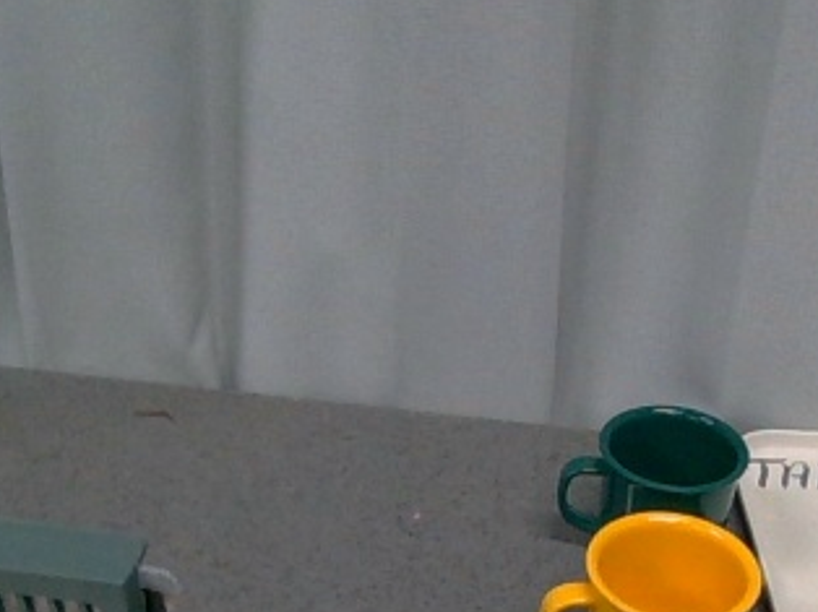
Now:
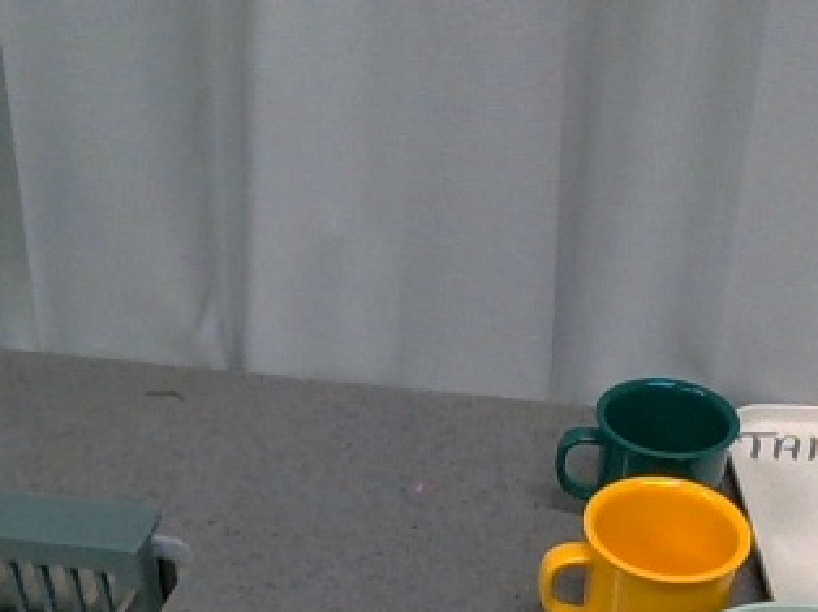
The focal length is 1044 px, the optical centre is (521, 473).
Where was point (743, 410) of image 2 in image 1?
[751, 436]
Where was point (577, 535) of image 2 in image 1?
[579, 572]
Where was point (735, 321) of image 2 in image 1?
[744, 344]
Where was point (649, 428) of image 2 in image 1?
[655, 460]
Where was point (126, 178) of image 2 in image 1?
[116, 192]
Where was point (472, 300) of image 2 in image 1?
[473, 320]
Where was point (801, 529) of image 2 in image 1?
[810, 563]
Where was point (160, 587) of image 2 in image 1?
out of view
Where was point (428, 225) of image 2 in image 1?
[427, 243]
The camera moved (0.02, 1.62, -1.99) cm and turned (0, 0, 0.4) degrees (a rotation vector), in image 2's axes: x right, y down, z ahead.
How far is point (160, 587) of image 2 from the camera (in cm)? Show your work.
In image 1: out of view, so can't triangulate
Depth ~ 56.7 cm
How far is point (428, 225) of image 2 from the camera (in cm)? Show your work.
In image 1: (427, 243)
Lens distortion: small
With the camera's turn undone = (427, 243) rotated by (0, 0, -0.4) degrees = (425, 244)
Disparity in y = 244 - 225 = 19 px
Pixels from centre = 244 - 473 = -229 px
Depth = (focal length * move down - pixels from centre * move ahead) / disparity = (1044 * 1.62 - (-229) * (-1.99)) / 19 = (1691.28 - 455.71) / 19 = 1235.57 / 19 = 65.0 cm
